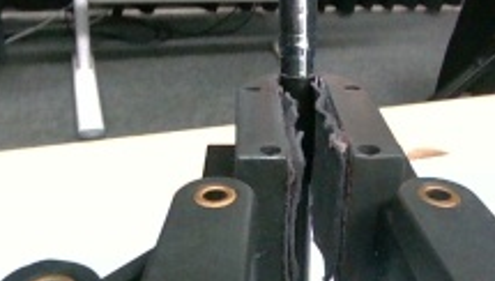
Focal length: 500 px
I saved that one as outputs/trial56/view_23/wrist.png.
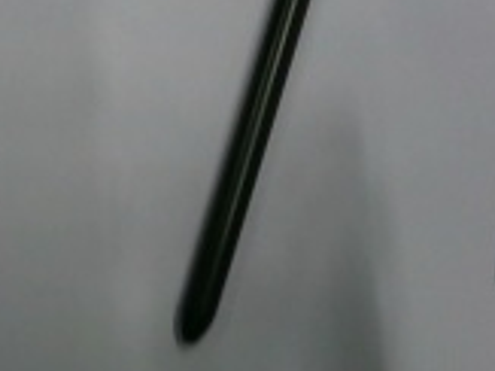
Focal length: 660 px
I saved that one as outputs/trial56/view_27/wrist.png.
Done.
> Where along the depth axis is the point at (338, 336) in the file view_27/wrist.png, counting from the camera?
14.4 centimeters
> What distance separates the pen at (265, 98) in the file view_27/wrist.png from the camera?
14.3 centimeters
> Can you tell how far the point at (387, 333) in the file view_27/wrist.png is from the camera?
14.4 centimeters
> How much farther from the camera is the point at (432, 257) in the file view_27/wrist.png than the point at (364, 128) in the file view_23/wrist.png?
6.1 centimeters
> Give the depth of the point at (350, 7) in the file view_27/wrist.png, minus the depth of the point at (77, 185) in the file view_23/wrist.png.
-17.9 centimeters
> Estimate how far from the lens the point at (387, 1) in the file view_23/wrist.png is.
242.6 centimeters
